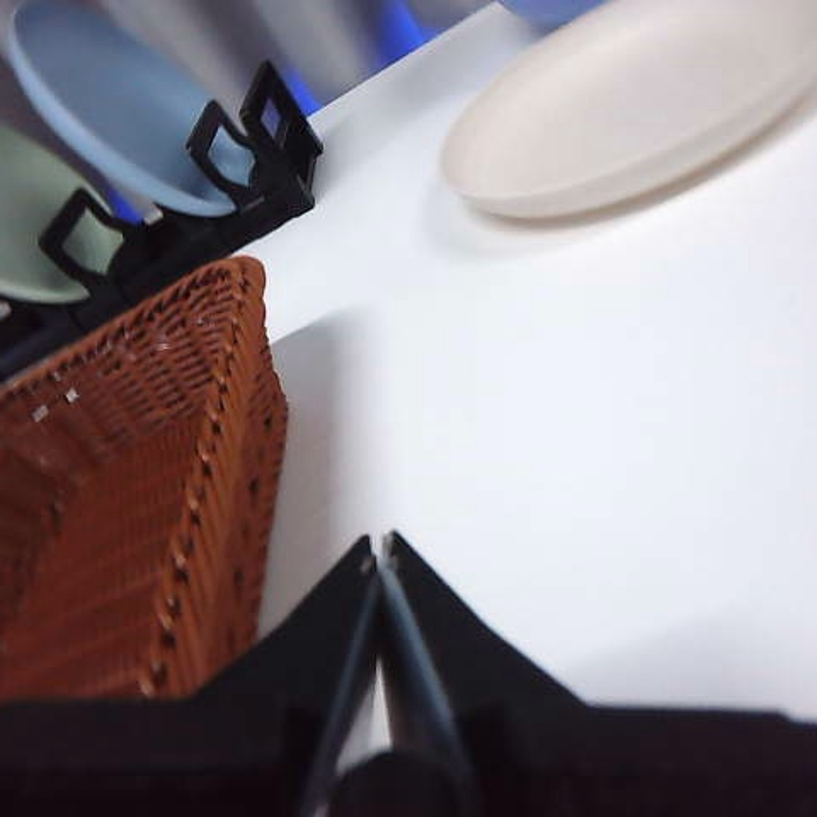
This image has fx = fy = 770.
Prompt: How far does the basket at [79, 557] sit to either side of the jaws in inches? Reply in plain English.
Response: Roughly 5.7 in to the left.

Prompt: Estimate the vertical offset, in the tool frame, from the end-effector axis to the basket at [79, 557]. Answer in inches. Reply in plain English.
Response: Go 5.1 in down.

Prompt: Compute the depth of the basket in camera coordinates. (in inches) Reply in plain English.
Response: Estimated at 14.5 in.

